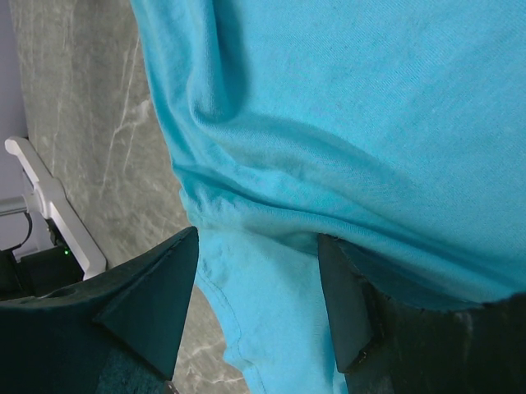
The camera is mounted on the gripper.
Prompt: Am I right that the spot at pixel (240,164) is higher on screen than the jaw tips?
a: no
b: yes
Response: b: yes

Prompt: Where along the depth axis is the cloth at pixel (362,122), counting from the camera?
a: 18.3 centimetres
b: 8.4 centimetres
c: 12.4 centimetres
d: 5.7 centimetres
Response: c: 12.4 centimetres

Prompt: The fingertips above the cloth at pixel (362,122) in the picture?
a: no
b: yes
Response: a: no

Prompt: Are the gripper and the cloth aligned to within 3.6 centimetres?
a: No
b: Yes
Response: a: No

